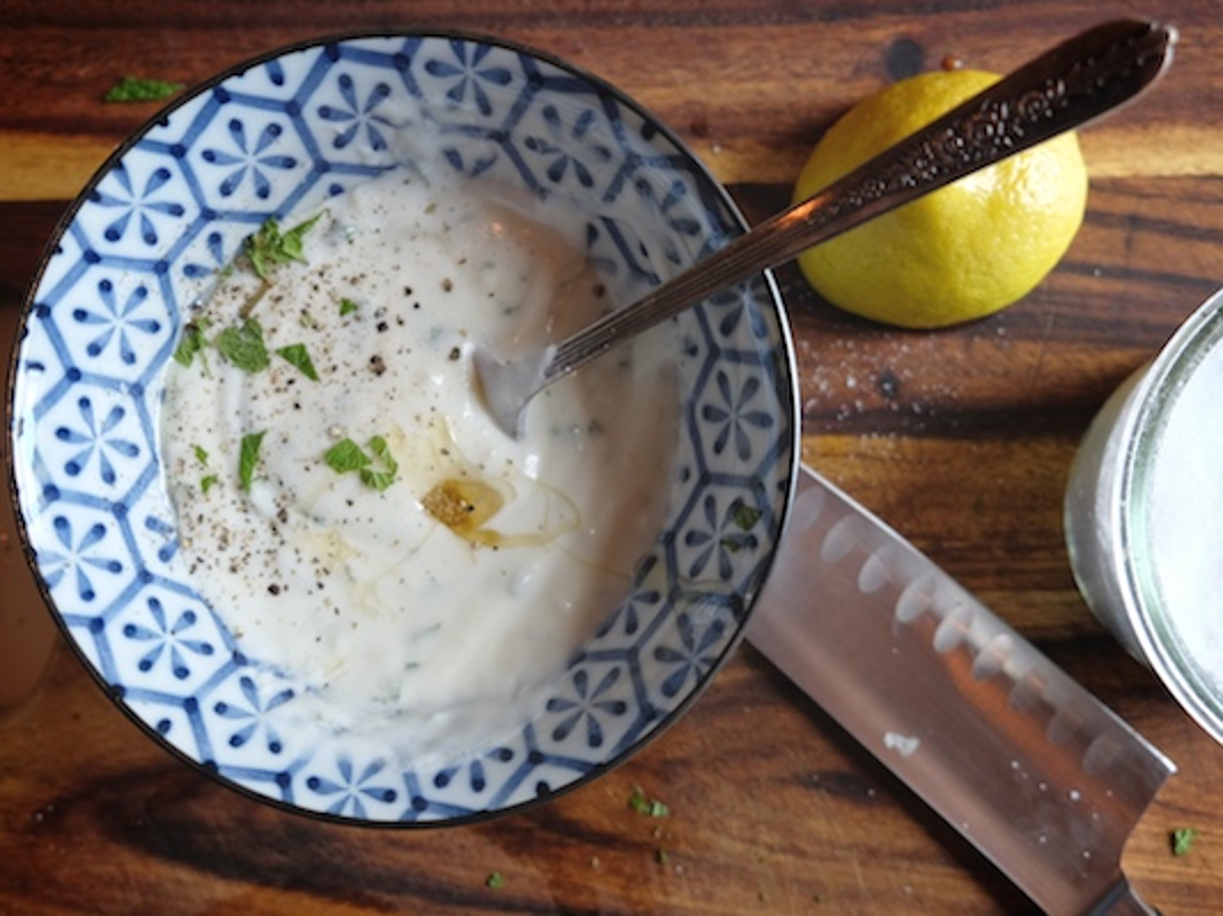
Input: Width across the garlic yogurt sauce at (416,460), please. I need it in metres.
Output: 0.109 metres
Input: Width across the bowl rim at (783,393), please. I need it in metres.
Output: 0.158 metres
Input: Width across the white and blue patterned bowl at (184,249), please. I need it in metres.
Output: 0.161 metres
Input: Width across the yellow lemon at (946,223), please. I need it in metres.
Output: 0.060 metres
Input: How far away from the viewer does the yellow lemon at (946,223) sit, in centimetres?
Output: 45.8 centimetres
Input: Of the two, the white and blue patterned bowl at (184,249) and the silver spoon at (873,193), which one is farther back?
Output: the white and blue patterned bowl
